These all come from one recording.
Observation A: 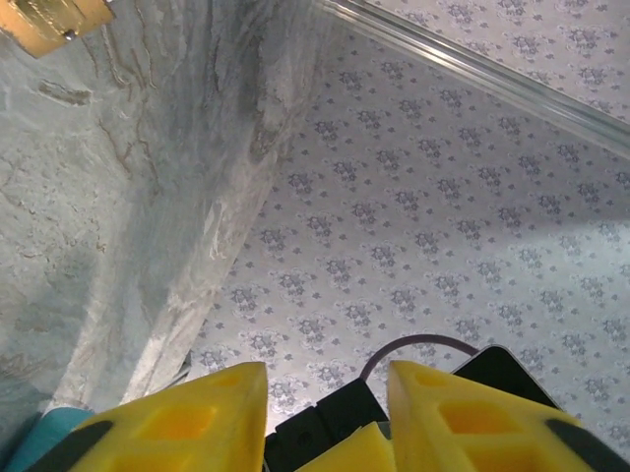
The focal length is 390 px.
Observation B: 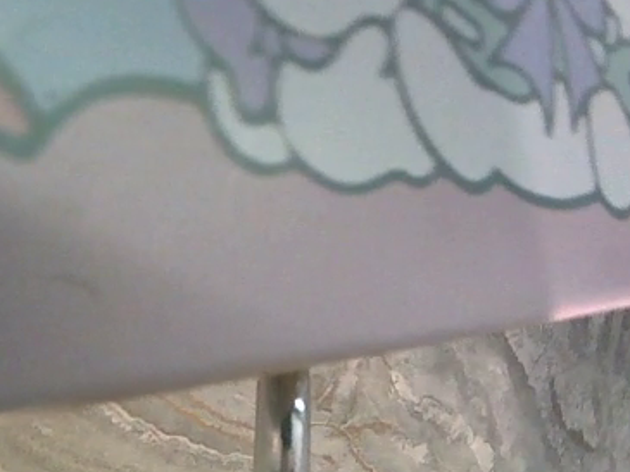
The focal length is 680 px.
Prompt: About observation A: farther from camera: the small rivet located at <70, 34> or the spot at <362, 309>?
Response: the spot at <362, 309>

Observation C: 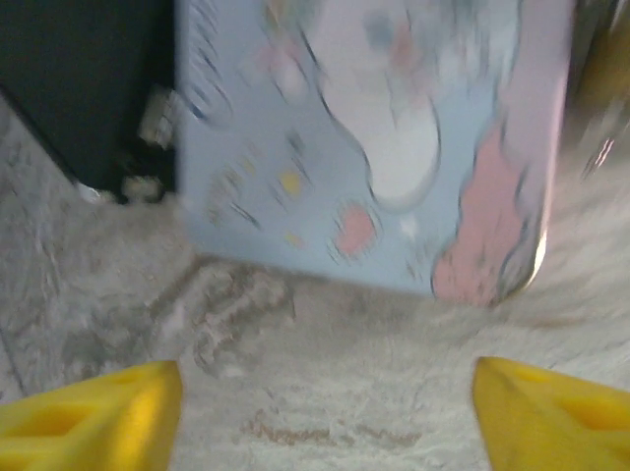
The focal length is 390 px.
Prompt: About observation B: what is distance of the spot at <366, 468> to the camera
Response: 15.2 centimetres

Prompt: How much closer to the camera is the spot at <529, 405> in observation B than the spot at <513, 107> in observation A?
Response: 56.9 centimetres

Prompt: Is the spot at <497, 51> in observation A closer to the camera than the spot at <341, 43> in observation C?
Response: no

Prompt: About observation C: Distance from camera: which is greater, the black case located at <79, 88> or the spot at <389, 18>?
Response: the black case located at <79, 88>

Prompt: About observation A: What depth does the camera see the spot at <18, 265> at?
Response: 14.9 centimetres

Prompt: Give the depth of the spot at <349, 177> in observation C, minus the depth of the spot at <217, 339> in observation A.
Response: -54.1 centimetres

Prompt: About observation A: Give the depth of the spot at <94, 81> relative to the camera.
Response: 14.4 centimetres

